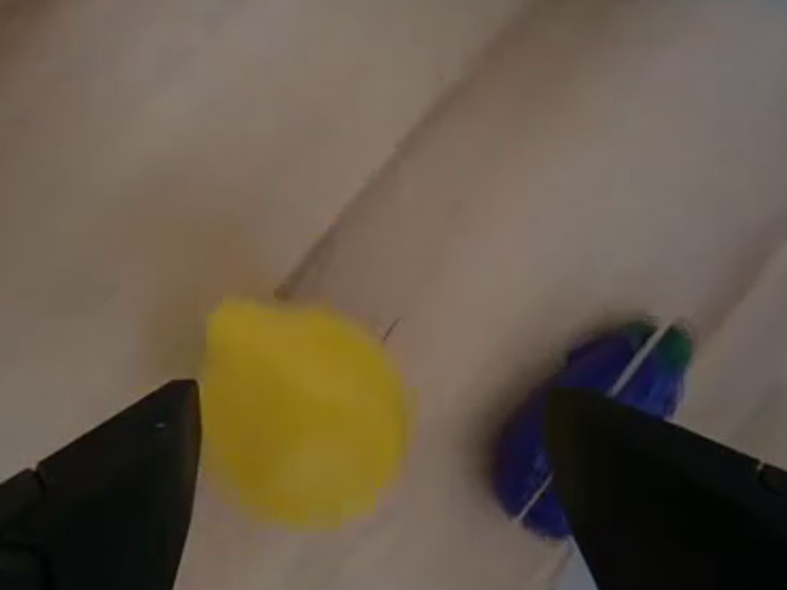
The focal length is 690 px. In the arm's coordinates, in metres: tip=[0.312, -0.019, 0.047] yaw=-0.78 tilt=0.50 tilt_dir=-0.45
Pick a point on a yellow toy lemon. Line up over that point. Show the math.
Yellow toy lemon: pixel (300, 380)
Going straight down, the gripper lands at: (266, 354)
Gap right in the picture ≈ 0.006 m
Gap up in the picture ≈ -0.006 m
Picture right, in the arm's axes = (cos(yaw), sin(yaw)) = (cos(-0.78), sin(-0.78)) = (0.711, -0.703)
Picture up, in the arm's axes = (-sin(yaw), cos(yaw)) = (0.703, 0.711)
Move = gap right · picture right + gap up · picture up = 0.006 · (0.711, -0.703) + (-0.006) · (0.703, 0.711) = (0.000, -0.008) m
Goal = tip + move = (0.312, -0.019) + (0.000, -0.008) = (0.312, -0.027) m
Length of the move = √(0.000² + (-0.008)²) = 0.008 m
Lined up to begin with (within 0.02 m)? 0.008 < 0.02, so yes
